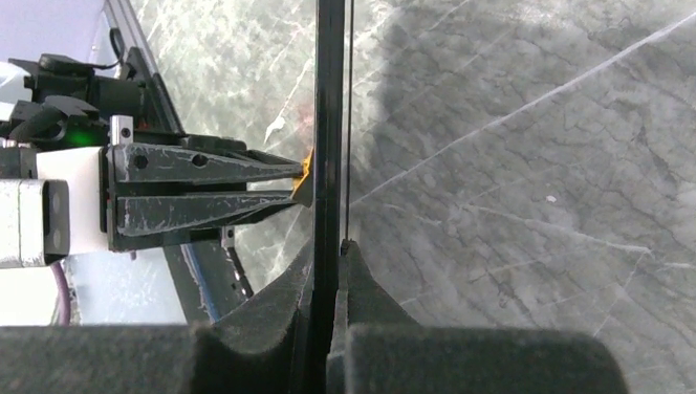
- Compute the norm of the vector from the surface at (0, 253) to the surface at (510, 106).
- 260 mm
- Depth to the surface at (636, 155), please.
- 195 mm
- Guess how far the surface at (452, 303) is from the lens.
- 261 mm
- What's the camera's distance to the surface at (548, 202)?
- 222 mm
